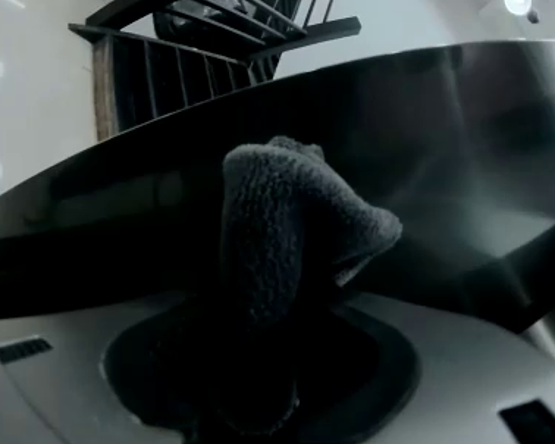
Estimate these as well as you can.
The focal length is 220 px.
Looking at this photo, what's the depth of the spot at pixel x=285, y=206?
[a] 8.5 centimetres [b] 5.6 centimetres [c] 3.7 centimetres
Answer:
a
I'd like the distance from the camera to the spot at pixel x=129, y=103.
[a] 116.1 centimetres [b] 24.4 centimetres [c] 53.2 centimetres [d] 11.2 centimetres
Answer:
a
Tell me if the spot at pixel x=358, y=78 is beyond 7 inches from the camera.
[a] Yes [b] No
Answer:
b
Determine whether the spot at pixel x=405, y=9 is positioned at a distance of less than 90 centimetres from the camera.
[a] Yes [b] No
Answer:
b
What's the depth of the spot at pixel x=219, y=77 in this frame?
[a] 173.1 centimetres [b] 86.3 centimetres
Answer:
a
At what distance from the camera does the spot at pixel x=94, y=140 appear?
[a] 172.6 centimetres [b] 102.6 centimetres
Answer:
b
